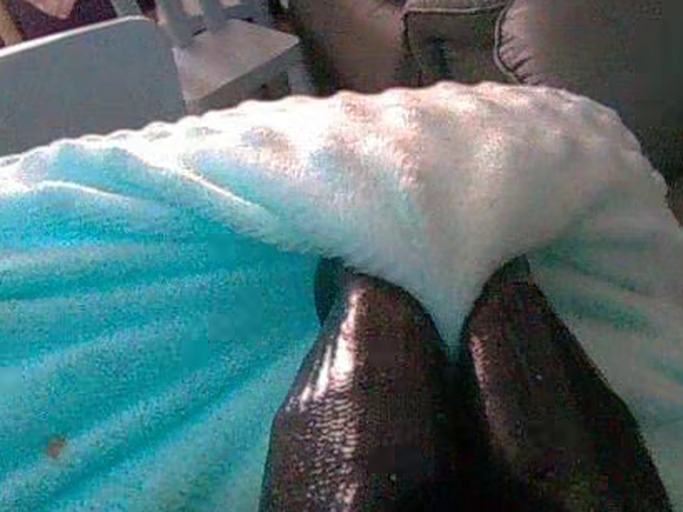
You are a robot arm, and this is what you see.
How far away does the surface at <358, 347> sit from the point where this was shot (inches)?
Roughly 2.7 in.

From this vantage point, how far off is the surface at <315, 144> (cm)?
Roughly 9.6 cm.

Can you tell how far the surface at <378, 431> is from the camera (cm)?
Roughly 6.1 cm.

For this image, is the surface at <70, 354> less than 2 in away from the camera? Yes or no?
No.

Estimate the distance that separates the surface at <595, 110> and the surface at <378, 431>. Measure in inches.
Roughly 4.3 in.

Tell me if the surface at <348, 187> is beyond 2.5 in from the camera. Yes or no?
Yes.

